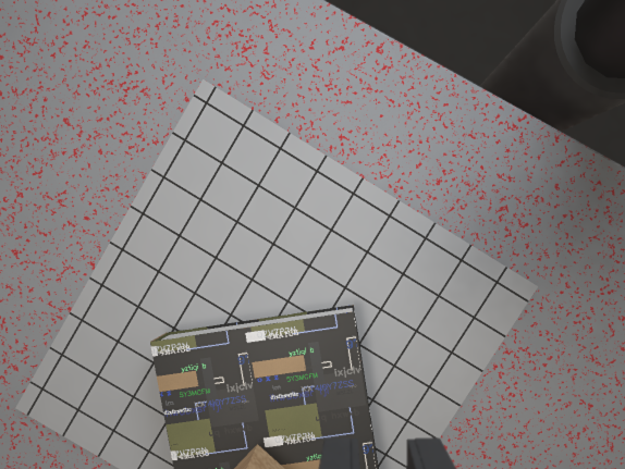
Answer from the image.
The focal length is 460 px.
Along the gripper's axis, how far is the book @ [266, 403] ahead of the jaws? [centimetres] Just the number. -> 19.5
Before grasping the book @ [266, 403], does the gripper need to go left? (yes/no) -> Yes
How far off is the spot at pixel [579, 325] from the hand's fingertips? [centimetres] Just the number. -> 27.5
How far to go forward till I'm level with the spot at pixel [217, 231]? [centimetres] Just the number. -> 22.5
